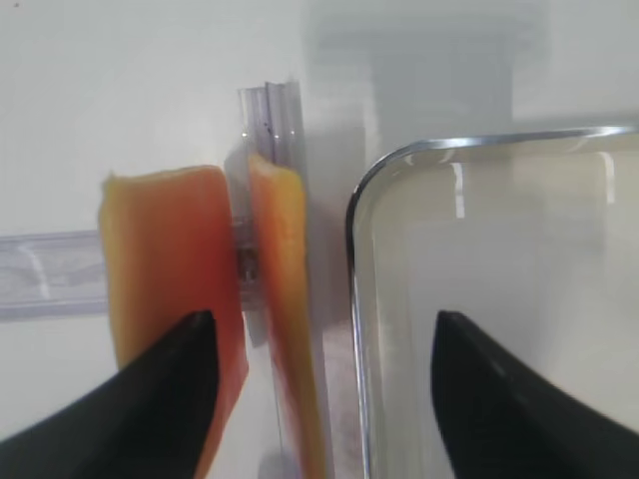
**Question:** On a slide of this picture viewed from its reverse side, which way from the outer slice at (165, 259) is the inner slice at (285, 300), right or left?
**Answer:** Left.

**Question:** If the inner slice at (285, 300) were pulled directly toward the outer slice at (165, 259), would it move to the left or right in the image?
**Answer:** Left.

